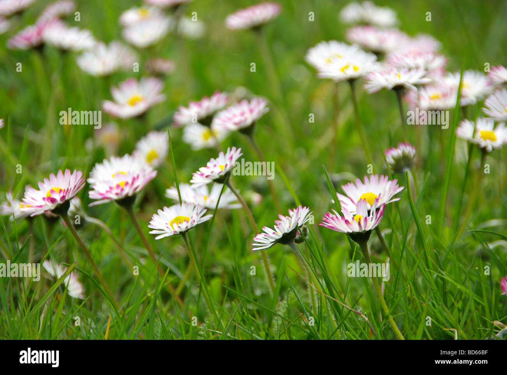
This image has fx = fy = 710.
Query: Estimate how far from the lens the daisy stem @ (256, 230) is.
A. 12.1 centimeters B. 24.8 centimeters
Result: B
Query: Let me know the depth of the green stem @ (378, 291).
A. 21.3 centimeters B. 175.3 centimeters C. 86.9 centimeters D. 43.0 centimeters
Result: A
Query: From where this photo was taken, how far away is the daisy @ (204, 195)?
A. 15.7 centimeters B. 26.3 centimeters
Result: B
Query: Which is more close to camera, the point at (394, 84) or the point at (279, 140)?
A. the point at (394, 84) B. the point at (279, 140)
Result: A
Query: Give the 3D distance separating the daisy @ (204, 195) and the green stem @ (378, 291).
A. 22.5 centimeters B. 4.8 centimeters C. 13.4 centimeters D. 8.0 centimeters
Result: D
Query: How far do you reckon the point at (384, 46) is from the daisy stem @ (256, 230)?
A. 6.3 centimeters B. 12.9 centimeters
Result: B
Query: How far is the point at (39, 38) from where the picture was taken?
A. 15.3 centimeters B. 7.1 centimeters C. 70.9 centimeters D. 33.0 centimeters
Result: D
Query: Measure how far the point at (279, 140) and the point at (394, 84) are from each other.
A. 5.4 centimeters B. 11.5 centimeters
Result: B
